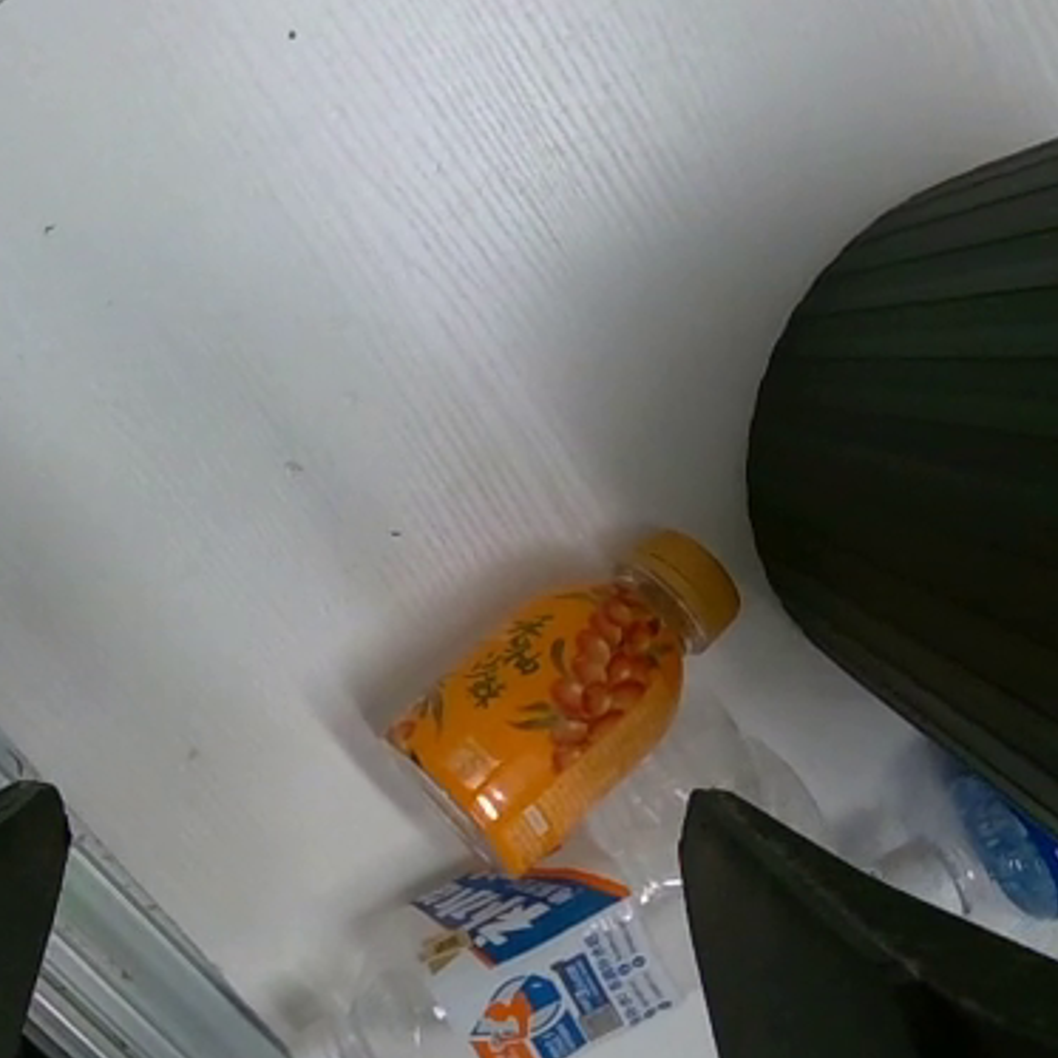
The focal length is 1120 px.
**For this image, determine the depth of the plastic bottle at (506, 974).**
roughly 35.7 centimetres

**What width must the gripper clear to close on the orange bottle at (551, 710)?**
roughly 6.0 centimetres

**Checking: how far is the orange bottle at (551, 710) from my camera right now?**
roughly 33.0 centimetres

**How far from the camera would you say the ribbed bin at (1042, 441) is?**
roughly 21.9 centimetres

